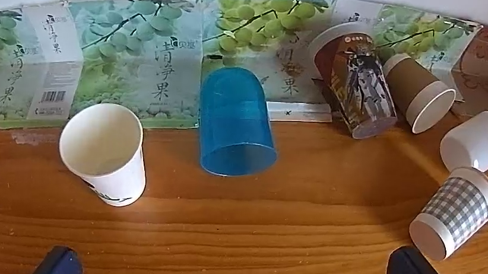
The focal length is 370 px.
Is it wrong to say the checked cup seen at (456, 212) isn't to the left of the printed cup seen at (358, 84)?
No
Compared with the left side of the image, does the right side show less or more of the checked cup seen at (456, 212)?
More
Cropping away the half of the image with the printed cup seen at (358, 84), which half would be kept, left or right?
Left
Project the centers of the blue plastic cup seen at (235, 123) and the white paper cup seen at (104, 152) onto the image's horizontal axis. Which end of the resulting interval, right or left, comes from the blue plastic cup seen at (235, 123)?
Right
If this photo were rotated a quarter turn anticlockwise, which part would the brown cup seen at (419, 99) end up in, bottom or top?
Top
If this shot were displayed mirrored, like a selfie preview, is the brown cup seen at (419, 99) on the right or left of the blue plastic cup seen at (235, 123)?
Left
